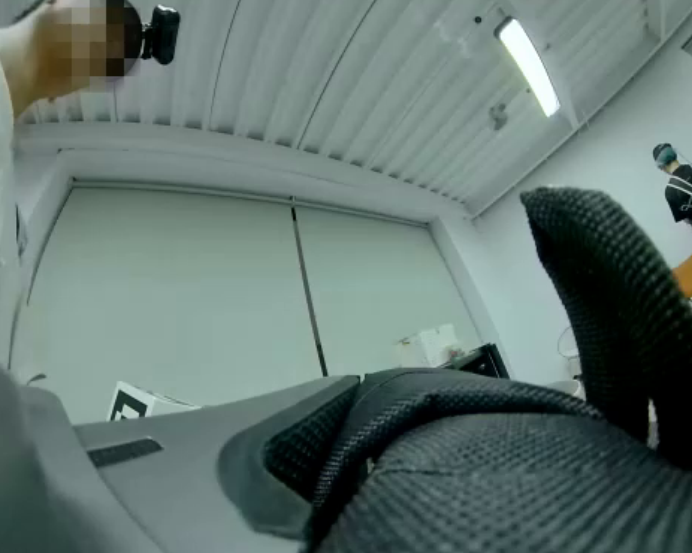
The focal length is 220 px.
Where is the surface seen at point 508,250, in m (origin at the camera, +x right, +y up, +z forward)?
(2.377, 0.361, 2.811)

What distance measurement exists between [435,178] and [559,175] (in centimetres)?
177.0

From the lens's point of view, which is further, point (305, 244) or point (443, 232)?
point (443, 232)

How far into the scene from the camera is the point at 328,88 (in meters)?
1.367

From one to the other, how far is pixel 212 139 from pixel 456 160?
8.253 ft

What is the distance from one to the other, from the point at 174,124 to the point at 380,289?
2.119m

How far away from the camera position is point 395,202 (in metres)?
2.317

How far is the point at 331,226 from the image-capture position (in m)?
1.992

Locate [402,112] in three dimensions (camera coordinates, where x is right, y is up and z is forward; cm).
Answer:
(47.8, 142.7, 164.7)

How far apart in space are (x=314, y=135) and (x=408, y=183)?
1.306 m

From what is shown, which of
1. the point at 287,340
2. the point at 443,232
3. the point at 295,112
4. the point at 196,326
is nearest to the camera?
the point at 196,326

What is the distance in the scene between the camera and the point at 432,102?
1577 mm

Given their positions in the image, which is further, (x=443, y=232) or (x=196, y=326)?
(x=443, y=232)

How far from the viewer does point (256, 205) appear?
5.655ft

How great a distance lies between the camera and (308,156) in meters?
1.860

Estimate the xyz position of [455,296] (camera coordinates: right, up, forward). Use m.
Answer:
(1.208, -0.235, 2.338)

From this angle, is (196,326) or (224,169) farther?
(224,169)

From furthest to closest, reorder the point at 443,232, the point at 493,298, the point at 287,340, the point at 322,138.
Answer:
the point at 443,232 > the point at 493,298 > the point at 322,138 > the point at 287,340

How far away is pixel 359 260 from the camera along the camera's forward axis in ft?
6.378

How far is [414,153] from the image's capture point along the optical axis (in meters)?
2.105

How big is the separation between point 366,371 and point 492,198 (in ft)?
9.971

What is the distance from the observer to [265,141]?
5.423 feet

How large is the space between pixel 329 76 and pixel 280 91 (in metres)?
0.372
